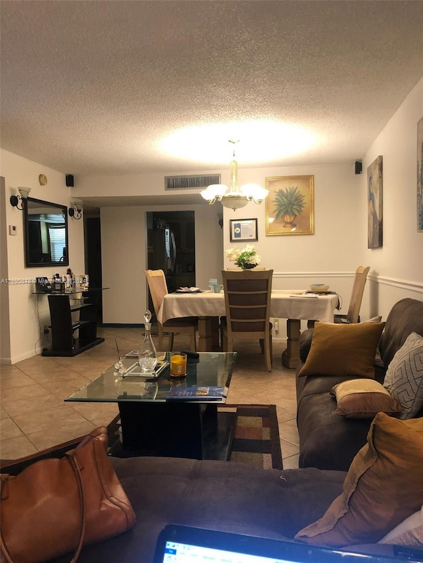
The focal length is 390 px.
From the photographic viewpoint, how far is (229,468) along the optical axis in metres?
1.31

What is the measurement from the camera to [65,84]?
2.84 meters

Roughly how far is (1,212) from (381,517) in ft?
15.2

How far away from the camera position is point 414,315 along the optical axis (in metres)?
2.17

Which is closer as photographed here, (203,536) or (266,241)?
(203,536)

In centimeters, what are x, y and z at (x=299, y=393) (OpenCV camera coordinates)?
(55, 71, 249)

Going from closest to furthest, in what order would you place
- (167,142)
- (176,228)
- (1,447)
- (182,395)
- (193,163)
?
(182,395) < (1,447) < (167,142) < (193,163) < (176,228)

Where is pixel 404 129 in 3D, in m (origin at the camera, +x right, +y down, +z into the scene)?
(1.57, -1.24, 3.20)

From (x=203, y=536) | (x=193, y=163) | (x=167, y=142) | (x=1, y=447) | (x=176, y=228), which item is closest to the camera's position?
(x=203, y=536)

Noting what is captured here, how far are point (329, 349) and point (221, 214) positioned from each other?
14.9ft

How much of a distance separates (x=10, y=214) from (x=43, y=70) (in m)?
2.26

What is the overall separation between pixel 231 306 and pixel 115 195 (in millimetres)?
2877

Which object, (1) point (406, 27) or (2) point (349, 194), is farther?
(2) point (349, 194)

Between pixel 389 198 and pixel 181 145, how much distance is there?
7.30 ft

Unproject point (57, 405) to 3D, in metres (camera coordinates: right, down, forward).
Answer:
(-1.22, 0.98, 3.12)

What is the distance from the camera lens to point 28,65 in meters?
2.54

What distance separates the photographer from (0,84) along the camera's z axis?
2791 mm

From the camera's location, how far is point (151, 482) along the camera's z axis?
1.20m

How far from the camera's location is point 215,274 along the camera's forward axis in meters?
6.71

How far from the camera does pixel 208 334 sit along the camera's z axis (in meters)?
4.46

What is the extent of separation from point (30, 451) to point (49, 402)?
2.79ft

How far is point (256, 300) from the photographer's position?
3.93m

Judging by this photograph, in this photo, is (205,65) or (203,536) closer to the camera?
(203,536)
